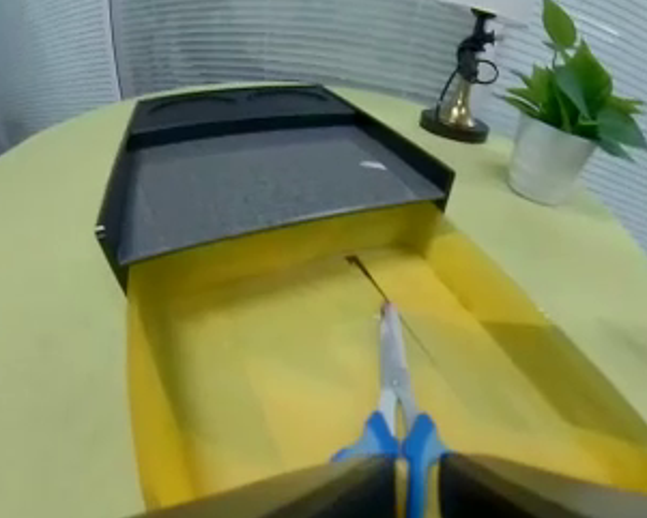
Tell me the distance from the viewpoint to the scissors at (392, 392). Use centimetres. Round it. 15 centimetres
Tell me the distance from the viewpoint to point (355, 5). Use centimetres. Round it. 66 centimetres
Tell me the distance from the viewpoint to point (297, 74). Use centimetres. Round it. 80 centimetres
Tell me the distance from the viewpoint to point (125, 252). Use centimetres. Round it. 16 centimetres
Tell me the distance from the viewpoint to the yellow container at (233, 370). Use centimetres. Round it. 17 centimetres
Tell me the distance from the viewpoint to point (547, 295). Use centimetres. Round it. 22 centimetres
